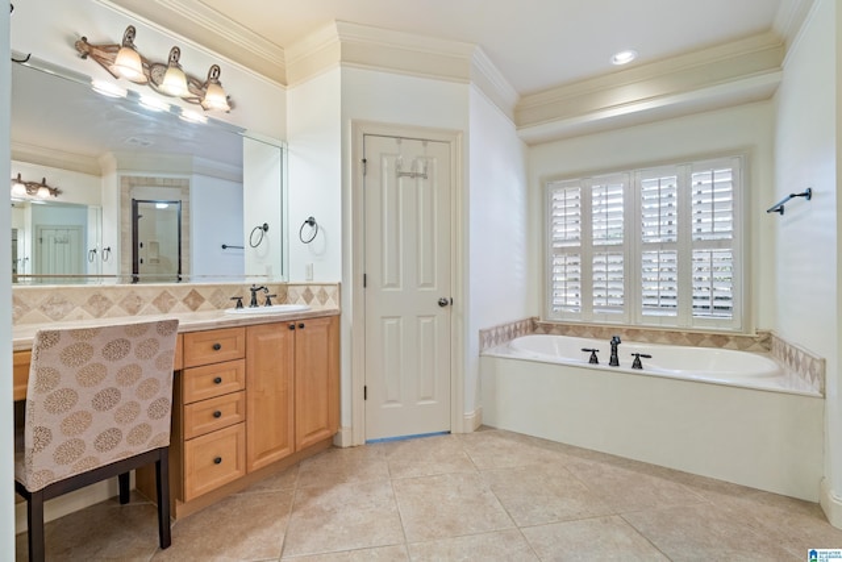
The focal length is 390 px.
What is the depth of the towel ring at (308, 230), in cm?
262.1
